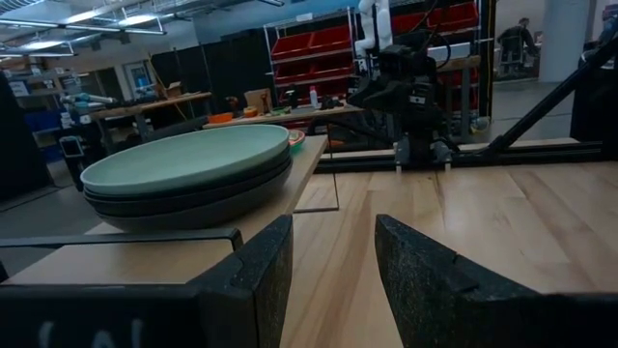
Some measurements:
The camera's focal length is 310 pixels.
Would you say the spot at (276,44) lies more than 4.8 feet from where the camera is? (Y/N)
Y
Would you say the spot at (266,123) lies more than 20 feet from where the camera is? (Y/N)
N
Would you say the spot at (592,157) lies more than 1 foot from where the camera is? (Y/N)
Y
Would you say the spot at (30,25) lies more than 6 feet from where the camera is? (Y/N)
Y
